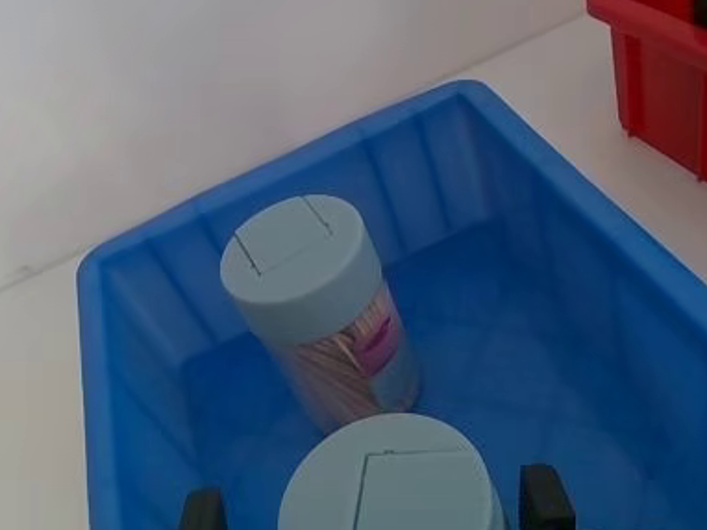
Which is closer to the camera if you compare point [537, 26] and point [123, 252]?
point [123, 252]
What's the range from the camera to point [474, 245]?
0.322 m
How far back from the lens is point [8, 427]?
0.331 m
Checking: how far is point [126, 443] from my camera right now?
0.220 m
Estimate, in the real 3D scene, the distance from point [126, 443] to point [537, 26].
0.337 m
